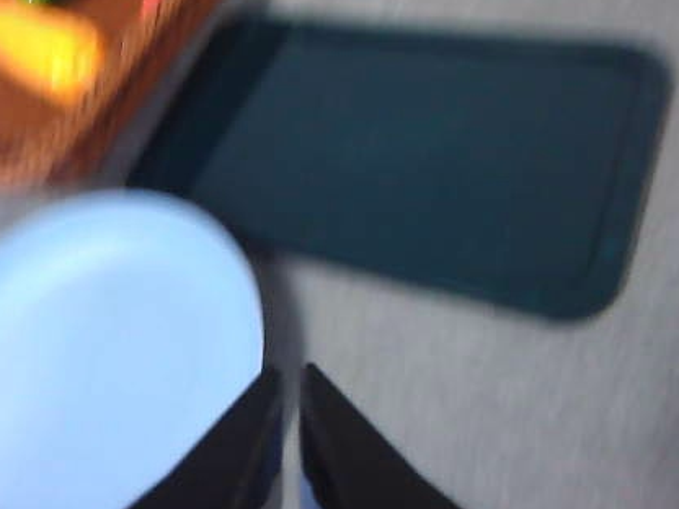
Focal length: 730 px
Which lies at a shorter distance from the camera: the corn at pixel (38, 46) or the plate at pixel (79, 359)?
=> plate
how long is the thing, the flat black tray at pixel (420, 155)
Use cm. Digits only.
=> 26.9
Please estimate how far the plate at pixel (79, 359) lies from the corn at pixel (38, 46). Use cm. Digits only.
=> 20.0
